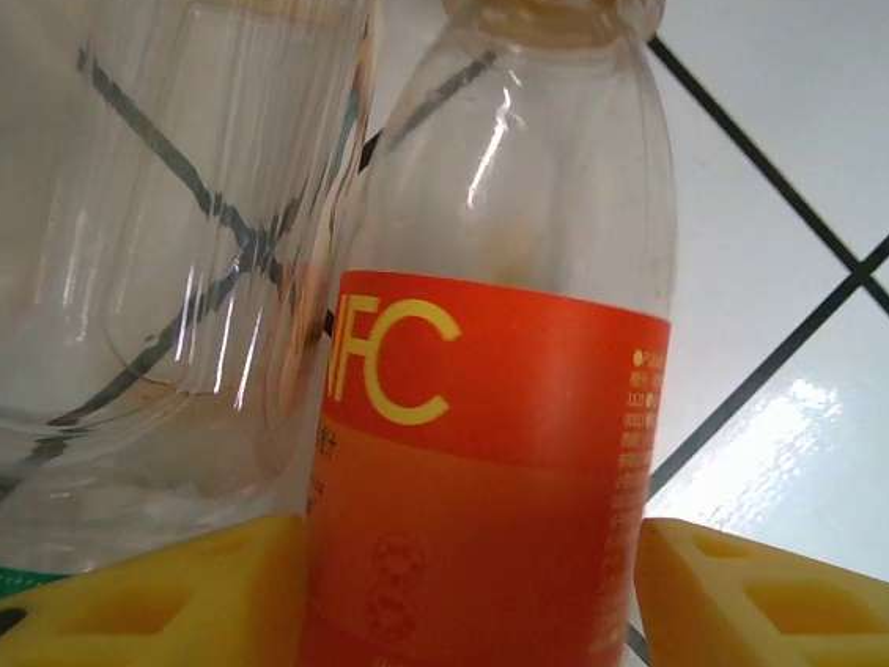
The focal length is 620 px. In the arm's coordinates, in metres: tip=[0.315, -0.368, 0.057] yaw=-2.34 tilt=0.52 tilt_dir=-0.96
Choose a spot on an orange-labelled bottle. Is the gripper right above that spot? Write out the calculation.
Orange-labelled bottle: at (490, 456)
Spot straight below the gripper: (472, 546)
Error right in the image ~ 0.002 m
Error up in the image ~ 0.016 m
Image right, in the arm's axes = (cos(yaw), sin(yaw)) = (cos(-2.34), sin(-2.34)) = (-0.696, -0.718)
Image up, in the arm's axes = (-sin(yaw), cos(yaw)) = (0.718, -0.696)
Move = error right * image right + error up * image up = 0.002 * (-0.696, -0.718) + 0.016 * (0.718, -0.696) = (0.010, -0.013) m
Goal = tip + move = (0.315, -0.368) + (0.010, -0.013) = (0.325, -0.381) m
Length of the move = sqrt(0.010**2 + (-0.013)**2) = 0.016 m
Lined up (within 0.02 m)? 0.016 < 0.02, so yes
